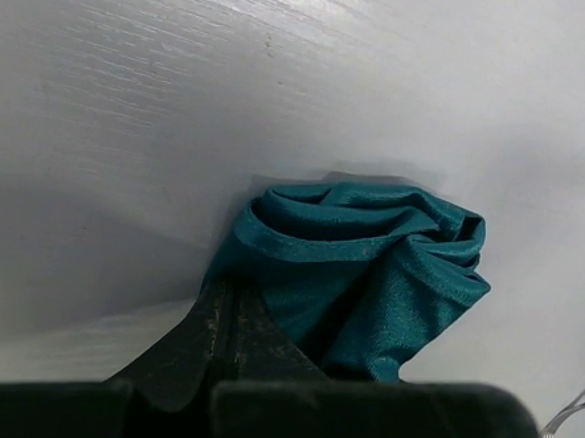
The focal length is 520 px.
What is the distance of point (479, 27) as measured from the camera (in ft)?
0.498

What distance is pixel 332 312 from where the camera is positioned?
0.513ft

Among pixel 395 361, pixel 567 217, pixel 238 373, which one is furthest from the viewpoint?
pixel 567 217

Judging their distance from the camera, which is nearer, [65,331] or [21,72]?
[21,72]

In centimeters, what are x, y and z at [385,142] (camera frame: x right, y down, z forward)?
(2.7, -2.3, 15.6)

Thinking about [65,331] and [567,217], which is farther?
[567,217]

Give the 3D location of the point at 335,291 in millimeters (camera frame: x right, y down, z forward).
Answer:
(12, 21, 152)

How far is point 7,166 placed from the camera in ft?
0.335

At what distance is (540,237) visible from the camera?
0.794ft

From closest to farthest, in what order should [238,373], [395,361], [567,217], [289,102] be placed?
[238,373] → [289,102] → [395,361] → [567,217]

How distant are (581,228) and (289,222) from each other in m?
0.185

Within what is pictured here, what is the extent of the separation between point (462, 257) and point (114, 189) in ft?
0.344

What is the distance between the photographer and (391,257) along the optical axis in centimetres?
14.9

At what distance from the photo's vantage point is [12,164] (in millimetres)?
102

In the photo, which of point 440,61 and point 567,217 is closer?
point 440,61

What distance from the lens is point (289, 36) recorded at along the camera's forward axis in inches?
4.78

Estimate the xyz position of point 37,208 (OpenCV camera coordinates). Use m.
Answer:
(-0.056, -0.002, 0.110)

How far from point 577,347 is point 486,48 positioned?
0.908ft

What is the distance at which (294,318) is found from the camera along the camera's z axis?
15.3 centimetres

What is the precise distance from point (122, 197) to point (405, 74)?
0.084 m

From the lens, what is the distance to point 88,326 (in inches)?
5.28

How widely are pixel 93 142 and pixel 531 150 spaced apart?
0.160 meters
